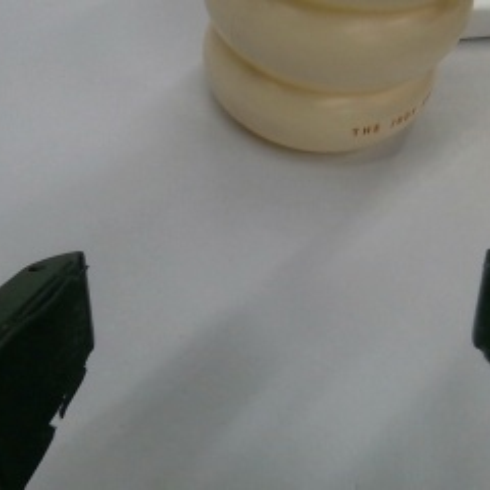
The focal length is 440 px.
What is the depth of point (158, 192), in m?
0.181
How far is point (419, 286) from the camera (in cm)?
16.6
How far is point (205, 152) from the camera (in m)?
0.193
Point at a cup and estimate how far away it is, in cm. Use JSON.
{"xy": [335, 82], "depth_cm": 15.3}
